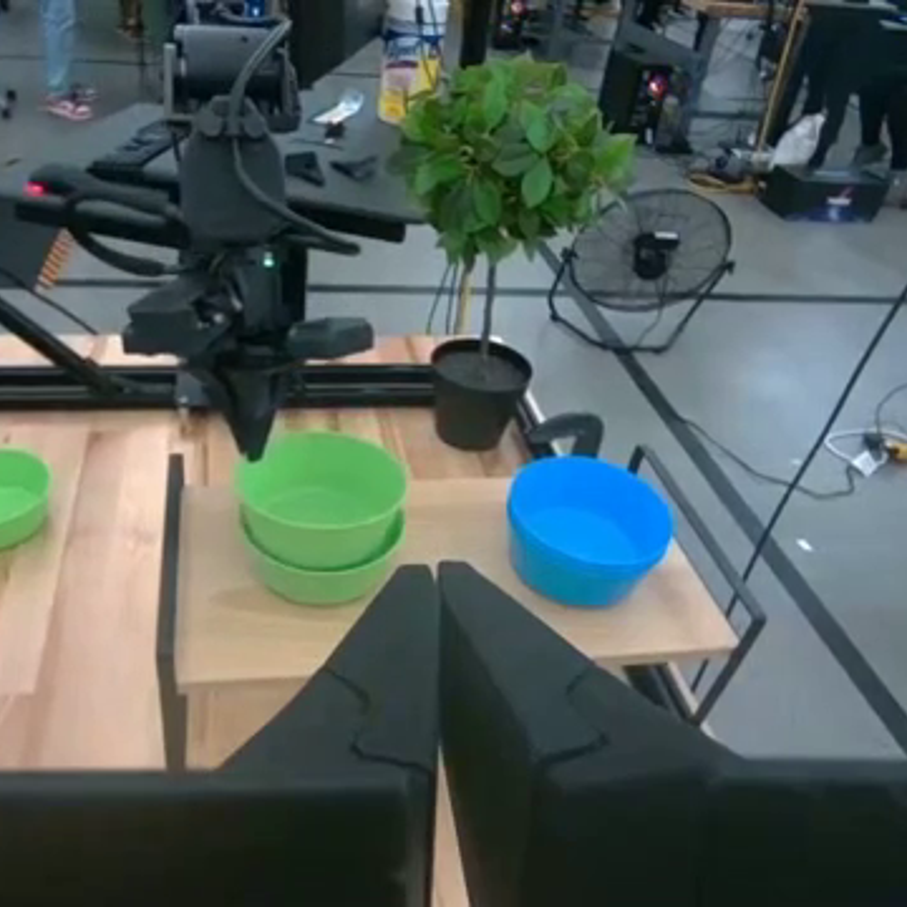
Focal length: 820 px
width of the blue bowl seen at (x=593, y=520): 4 in
